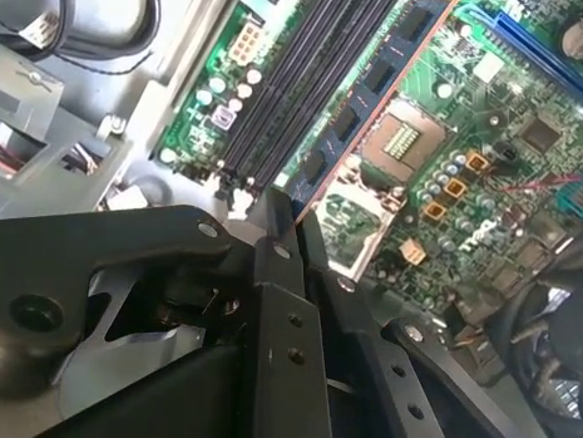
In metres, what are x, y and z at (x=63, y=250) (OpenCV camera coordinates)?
(-0.038, 0.005, 0.080)

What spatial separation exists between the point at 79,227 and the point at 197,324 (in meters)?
0.034

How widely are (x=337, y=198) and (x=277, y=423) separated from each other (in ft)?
0.810

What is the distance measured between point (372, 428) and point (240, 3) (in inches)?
8.98

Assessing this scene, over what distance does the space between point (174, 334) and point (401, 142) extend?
0.221 meters

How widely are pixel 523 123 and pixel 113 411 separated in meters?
0.287

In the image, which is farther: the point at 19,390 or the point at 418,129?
the point at 418,129

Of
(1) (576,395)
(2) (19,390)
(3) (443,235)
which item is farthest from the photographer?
(3) (443,235)

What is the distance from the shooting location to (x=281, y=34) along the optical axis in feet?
0.843

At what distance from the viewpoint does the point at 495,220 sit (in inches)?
12.63

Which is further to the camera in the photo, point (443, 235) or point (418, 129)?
point (443, 235)

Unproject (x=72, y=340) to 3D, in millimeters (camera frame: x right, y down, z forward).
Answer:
(-30, 17, 65)

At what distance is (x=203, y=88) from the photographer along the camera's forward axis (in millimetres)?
266

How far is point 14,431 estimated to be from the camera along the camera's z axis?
0.197 ft

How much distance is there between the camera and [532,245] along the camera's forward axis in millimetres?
326

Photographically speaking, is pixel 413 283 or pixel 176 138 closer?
pixel 176 138

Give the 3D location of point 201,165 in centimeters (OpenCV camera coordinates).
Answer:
(-5.3, -3.2, 29.1)

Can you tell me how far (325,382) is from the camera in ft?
0.258

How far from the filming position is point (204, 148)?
287 millimetres

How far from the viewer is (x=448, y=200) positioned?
311 millimetres

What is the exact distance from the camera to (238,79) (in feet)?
0.873

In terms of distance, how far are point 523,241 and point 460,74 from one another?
4.80 inches

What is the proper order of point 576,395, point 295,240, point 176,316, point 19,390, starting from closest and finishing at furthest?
point 19,390, point 176,316, point 295,240, point 576,395
